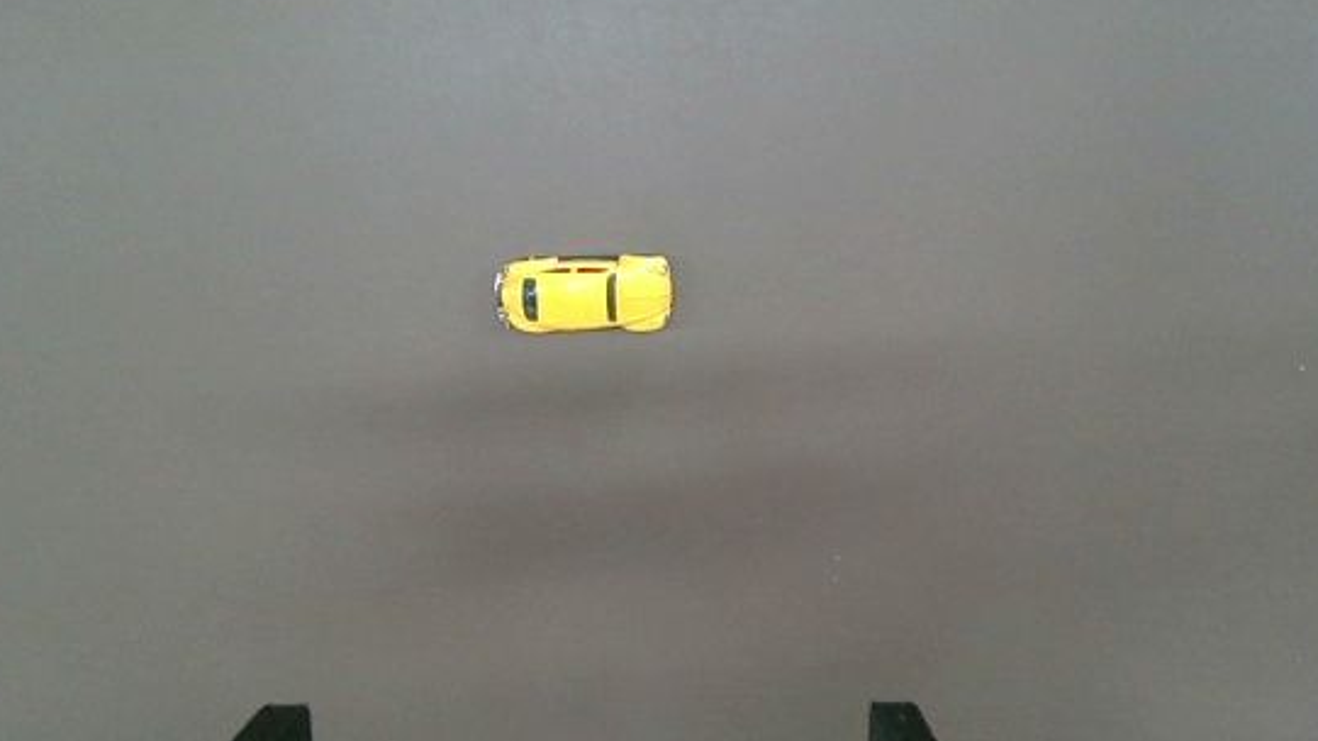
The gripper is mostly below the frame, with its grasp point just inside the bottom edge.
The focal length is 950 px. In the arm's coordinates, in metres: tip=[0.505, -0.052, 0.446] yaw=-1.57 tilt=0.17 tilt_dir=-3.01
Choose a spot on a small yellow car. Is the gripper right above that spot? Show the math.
Small yellow car: pixel (583, 291)
Spot straight below the gripper: (619, 287)
Offset right in the picture ≈ -0.022 m
Offset up in the picture ≈ -0.001 m
Picture right, in the arm's axes = (cos(yaw), sin(yaw)) = (cos(-1.57), sin(-1.57)) = (0.001, -1.000)
Picture up, in the arm's axes = (-sin(yaw), cos(yaw)) = (1.000, 0.001)
Move = offset right × picture right + offset up × picture up = -0.022 × (0.001, -1.000) + (-0.001) × (1.000, 0.001) = (-0.001, 0.022) m
Goal = tip + move = (0.505, -0.052) + (-0.001, 0.022) = (0.504, -0.030) m
Distance to move = √((-0.001)² + 0.022²) = 0.022 m
Lined up (within 0.02 m)? 0.022 ≥ 0.02, so no
